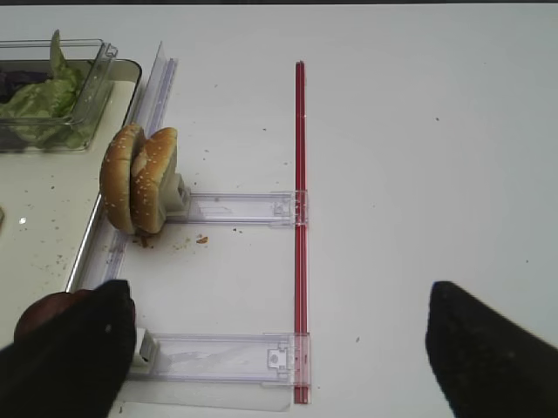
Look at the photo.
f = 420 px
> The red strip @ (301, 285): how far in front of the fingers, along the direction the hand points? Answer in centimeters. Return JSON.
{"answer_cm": 21}
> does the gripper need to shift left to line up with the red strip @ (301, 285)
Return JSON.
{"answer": false}
